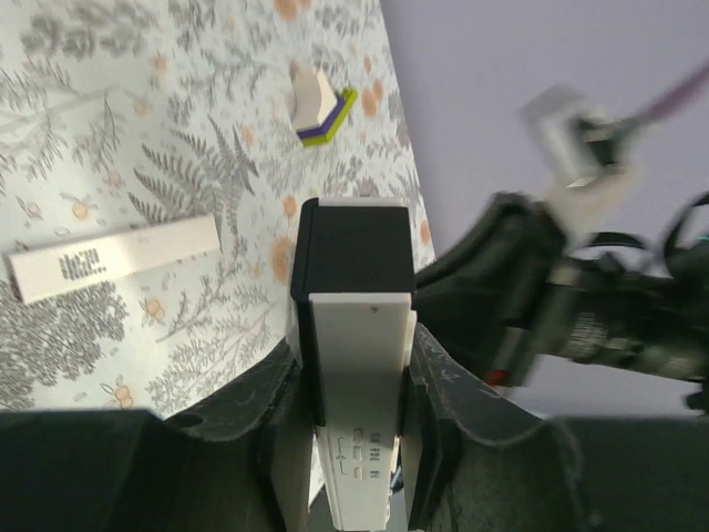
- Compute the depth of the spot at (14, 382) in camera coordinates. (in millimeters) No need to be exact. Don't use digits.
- Two hundred sixty-four millimetres.
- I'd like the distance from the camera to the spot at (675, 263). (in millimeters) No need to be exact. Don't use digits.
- Two hundred thirty-two millimetres.
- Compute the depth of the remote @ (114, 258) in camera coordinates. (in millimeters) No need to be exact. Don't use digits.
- Three hundred thirteen millimetres.
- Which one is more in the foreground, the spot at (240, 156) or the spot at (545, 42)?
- The spot at (240, 156).
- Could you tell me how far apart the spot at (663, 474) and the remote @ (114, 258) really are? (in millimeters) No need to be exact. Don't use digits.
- Three hundred thirty-three millimetres.
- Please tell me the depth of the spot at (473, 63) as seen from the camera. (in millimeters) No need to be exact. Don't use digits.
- Six hundred eighty-five millimetres.
